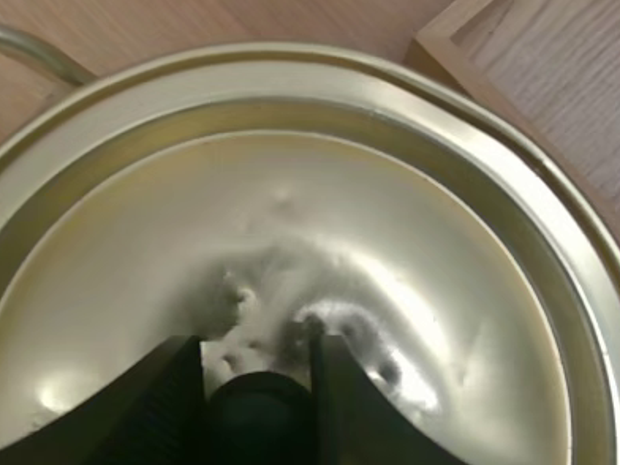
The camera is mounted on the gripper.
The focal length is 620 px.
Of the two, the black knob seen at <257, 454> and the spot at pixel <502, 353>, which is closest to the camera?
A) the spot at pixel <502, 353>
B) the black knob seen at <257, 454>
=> B)
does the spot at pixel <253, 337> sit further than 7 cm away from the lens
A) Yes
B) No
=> A)
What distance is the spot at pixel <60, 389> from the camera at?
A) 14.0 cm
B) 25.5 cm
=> A)
